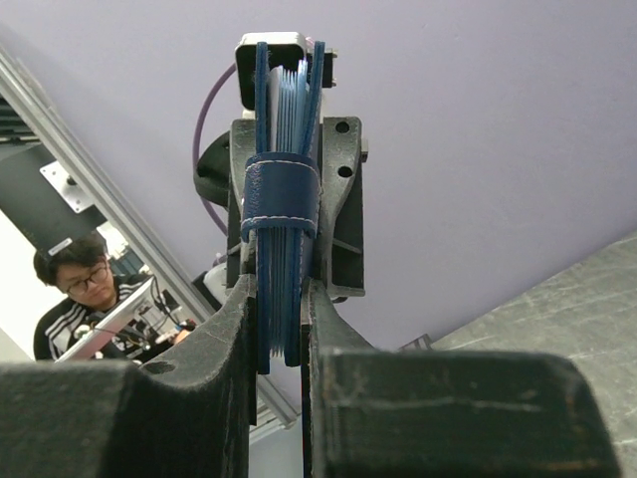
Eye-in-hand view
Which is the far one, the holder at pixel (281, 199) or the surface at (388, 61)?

the surface at (388, 61)

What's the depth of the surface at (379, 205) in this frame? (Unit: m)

0.726 metres

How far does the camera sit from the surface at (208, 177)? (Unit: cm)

33.6 centimetres

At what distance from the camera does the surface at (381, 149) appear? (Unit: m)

0.699 metres

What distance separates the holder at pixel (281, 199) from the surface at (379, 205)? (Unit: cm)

60.9 centimetres

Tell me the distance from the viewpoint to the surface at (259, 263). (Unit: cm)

13.2 centimetres

